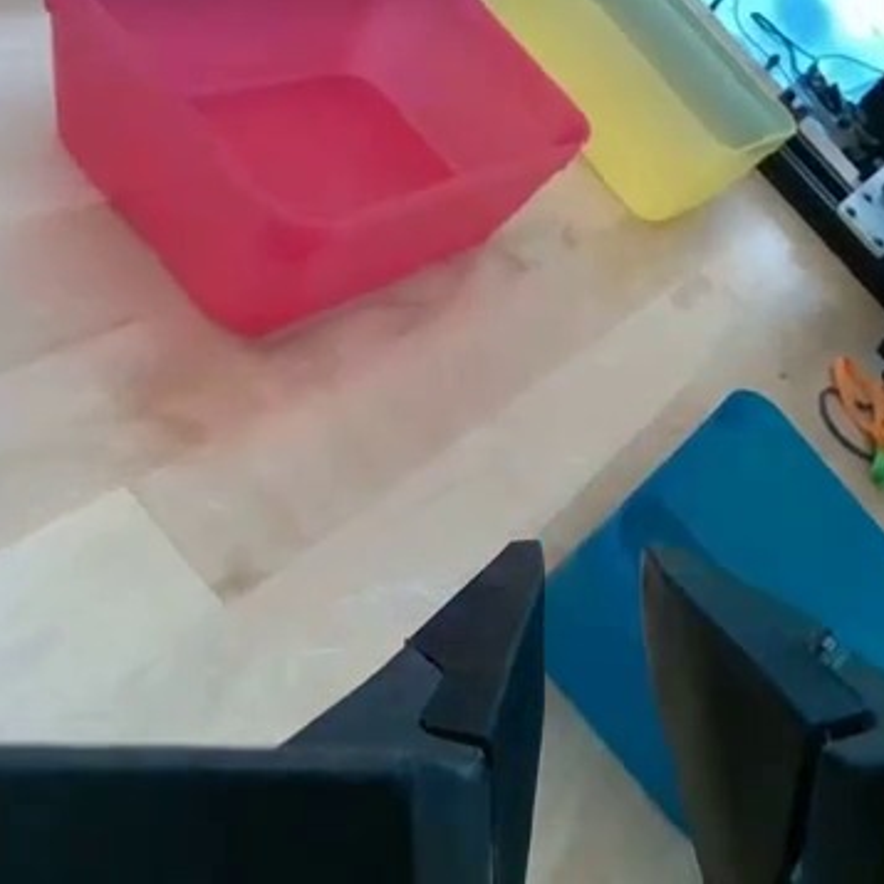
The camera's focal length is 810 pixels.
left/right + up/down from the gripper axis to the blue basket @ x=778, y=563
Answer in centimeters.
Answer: 10.2 cm to the right, 10.8 cm down
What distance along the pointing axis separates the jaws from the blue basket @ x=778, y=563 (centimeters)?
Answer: Around 20.7 cm
